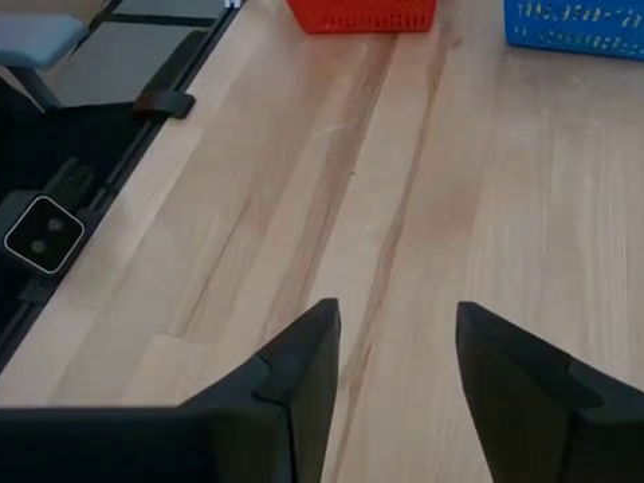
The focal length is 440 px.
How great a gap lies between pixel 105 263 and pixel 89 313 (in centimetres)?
3.8

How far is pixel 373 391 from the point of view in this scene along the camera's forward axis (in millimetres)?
242

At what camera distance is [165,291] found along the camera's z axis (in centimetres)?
30.7

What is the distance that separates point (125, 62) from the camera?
6.330 feet

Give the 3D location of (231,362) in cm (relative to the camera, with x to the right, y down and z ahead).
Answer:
(-5.4, 7.4, 27.0)

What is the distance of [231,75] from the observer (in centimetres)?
41.9

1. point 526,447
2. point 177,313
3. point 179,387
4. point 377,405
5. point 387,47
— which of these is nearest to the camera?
point 526,447

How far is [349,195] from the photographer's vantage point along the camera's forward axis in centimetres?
31.7

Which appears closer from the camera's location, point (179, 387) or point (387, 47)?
point (179, 387)

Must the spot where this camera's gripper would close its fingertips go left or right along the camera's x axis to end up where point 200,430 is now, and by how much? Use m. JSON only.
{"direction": "left", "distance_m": 0.030}

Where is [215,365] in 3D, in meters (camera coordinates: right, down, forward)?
(-0.064, 0.075, 0.271)

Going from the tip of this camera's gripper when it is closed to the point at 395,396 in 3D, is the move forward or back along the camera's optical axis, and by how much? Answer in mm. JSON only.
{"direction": "forward", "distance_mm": 131}

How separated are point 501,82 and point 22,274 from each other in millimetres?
399

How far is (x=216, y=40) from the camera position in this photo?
0.452 meters

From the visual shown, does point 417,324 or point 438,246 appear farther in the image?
point 438,246

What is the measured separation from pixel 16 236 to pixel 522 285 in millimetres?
320

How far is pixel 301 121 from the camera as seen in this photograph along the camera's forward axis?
368 mm

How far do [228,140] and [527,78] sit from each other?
25.2 centimetres

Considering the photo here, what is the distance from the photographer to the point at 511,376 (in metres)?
0.073

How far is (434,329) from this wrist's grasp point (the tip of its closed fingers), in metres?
0.156

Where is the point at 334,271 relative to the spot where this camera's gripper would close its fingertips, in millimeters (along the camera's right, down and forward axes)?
(-11, 1, 179)

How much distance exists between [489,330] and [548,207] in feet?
0.754

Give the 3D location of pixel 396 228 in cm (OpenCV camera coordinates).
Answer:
(5.1, -0.9, 29.4)

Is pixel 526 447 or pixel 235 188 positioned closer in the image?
pixel 526 447

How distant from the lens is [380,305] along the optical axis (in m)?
0.268

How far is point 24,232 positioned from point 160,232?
0.081 meters

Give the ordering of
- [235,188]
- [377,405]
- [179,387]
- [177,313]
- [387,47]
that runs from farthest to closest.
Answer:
[387,47]
[235,188]
[177,313]
[179,387]
[377,405]
